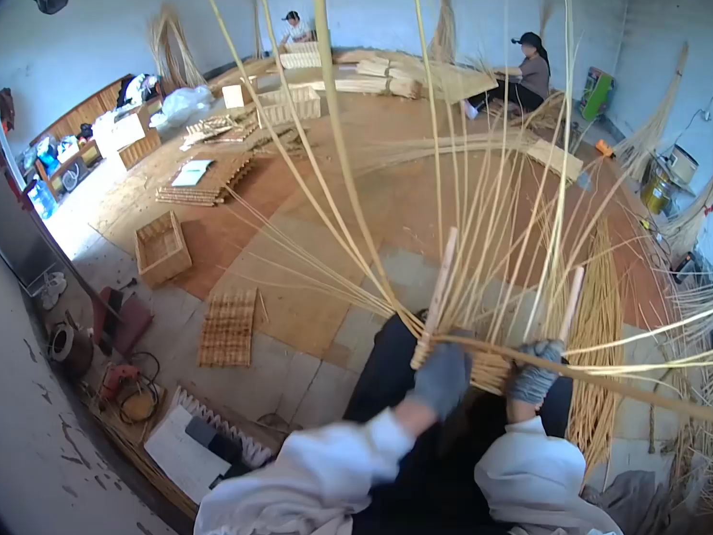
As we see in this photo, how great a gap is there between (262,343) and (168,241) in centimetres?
92.3

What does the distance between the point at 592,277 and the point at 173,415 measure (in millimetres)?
1809

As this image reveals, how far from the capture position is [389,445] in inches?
12.51

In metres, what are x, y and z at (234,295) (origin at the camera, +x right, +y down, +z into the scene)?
(-0.519, 0.119, 1.181)

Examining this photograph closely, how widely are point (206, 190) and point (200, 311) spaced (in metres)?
0.826

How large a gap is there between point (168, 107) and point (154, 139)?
1.090 metres

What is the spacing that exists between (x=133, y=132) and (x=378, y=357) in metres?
2.995

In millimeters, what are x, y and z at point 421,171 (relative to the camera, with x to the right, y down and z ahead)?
(403, -599, 1743)

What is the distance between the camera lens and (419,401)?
1.156ft

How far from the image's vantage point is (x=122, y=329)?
3.126 ft

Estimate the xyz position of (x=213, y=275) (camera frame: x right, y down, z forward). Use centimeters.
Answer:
(-66.7, 3.8, 125.9)

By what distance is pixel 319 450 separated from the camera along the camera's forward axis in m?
0.306

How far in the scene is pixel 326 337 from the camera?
1.045 metres

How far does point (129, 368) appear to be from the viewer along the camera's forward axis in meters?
0.889

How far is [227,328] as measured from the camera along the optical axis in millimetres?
1075

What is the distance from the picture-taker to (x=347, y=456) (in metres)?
0.302

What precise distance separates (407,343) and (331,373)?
0.550 metres

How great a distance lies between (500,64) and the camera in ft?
6.993
